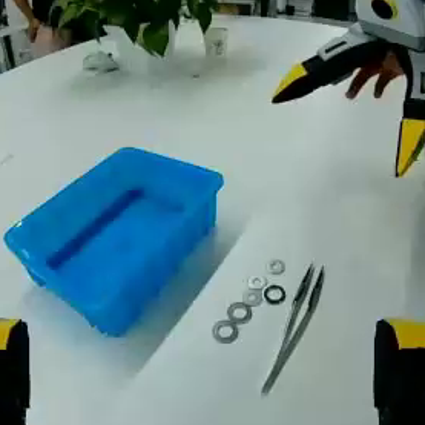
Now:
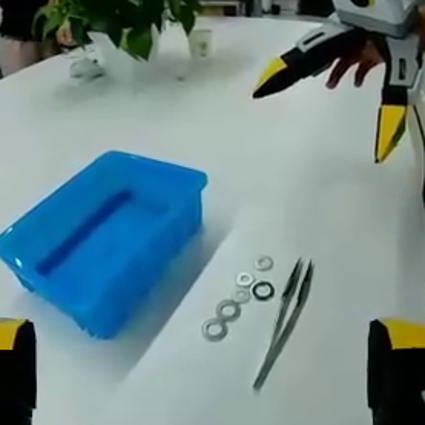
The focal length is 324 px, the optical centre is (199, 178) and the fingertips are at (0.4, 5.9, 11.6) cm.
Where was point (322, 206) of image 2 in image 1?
[336, 213]
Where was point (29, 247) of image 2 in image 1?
[41, 241]
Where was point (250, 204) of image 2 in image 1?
[264, 208]
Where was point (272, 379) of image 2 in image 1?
[281, 381]
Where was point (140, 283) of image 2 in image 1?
[152, 281]
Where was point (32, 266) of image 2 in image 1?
[43, 260]
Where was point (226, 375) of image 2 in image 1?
[235, 374]
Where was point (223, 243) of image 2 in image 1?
[235, 245]
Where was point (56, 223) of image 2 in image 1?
[69, 217]
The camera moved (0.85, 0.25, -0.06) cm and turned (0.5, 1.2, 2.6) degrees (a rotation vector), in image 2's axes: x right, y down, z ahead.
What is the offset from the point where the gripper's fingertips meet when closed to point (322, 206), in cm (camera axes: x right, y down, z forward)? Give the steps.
Same point in image 1: (336, 213)
Lens distortion: too large to triangulate
Estimated depth ≈ 32.4 cm
Right of the camera ≈ 13.1 cm
Down from the camera ≈ 2.9 cm
Offset = (right, down, depth) − fingertips = (13.1, 2.9, 32.4) − (0.4, 5.9, 11.6) = (12.7, -3.0, 20.8) cm
Between the fingers? no
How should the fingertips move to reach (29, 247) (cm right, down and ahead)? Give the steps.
Same point in image 1: (41, 241)
Lens distortion: too large to triangulate
Estimated depth ≈ 25.8 cm
Right of the camera ≈ -15.2 cm
Down from the camera ≈ 6.2 cm
Offset = (right, down, depth) − fingertips = (-15.2, 6.2, 25.8) − (0.4, 5.9, 11.6) = (-15.6, 0.3, 14.2) cm
Between the fingers? no
